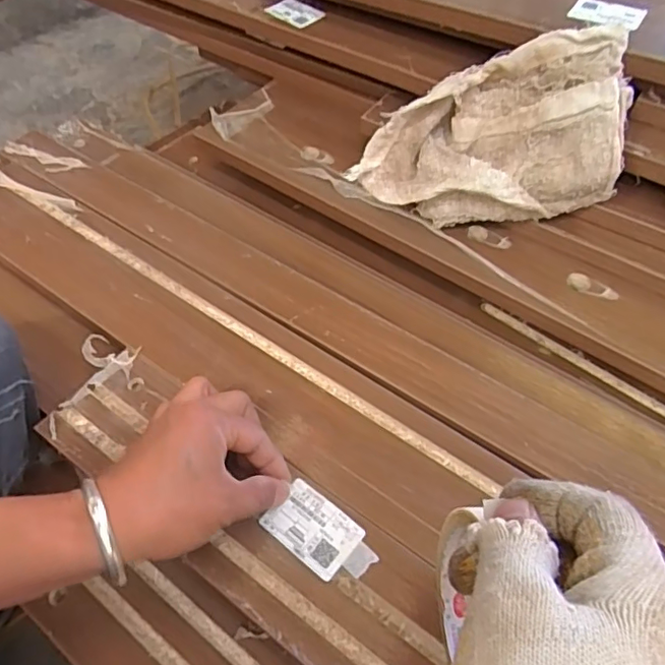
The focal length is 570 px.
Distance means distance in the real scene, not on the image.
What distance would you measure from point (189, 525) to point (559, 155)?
16.19 inches

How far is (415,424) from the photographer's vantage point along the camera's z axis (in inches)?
16.67

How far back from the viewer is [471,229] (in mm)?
549

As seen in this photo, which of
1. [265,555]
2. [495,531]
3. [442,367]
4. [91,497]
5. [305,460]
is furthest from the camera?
[442,367]

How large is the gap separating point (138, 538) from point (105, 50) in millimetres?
1361

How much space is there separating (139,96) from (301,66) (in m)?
0.704

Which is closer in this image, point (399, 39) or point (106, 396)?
point (106, 396)

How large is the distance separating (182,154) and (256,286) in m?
0.291

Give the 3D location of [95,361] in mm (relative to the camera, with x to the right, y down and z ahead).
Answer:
(-188, 23, 450)

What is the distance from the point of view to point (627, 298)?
1.589 feet

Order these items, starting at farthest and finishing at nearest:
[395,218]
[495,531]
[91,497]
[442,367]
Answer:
[395,218], [442,367], [91,497], [495,531]

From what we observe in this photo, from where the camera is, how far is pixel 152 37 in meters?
1.321

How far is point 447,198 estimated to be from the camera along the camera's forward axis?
1.675ft

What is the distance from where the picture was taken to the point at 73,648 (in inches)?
14.54

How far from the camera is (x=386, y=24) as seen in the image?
591mm

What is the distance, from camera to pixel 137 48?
131.9cm

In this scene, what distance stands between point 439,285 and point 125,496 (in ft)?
1.193

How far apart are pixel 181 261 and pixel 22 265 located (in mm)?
146

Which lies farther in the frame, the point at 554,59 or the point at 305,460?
the point at 554,59

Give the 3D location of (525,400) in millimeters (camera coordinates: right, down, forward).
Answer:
(145, 51, 428)

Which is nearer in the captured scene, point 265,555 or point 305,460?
point 265,555

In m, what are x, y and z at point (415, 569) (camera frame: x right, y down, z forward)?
(0.051, 0.147, 0.353)

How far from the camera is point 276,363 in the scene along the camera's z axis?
45.9 centimetres
